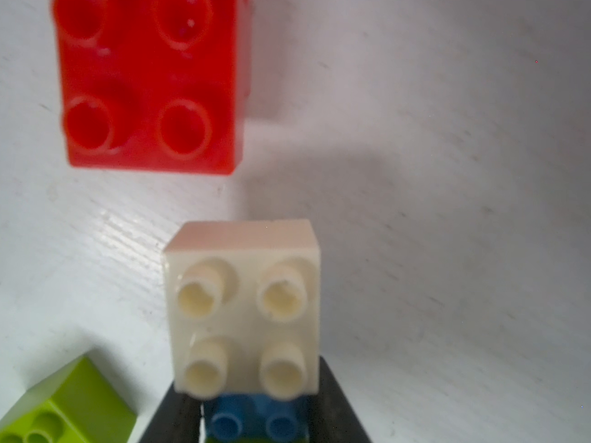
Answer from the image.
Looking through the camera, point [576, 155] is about 104 millimetres away.
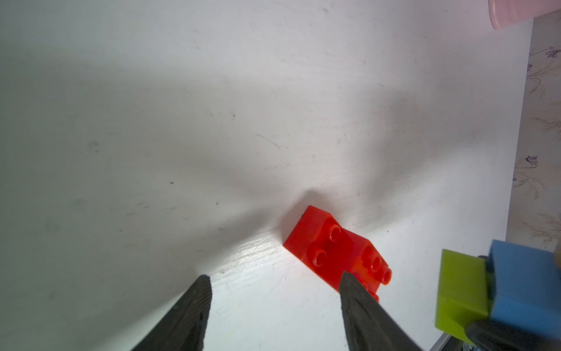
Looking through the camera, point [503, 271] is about 101 millimetres away.
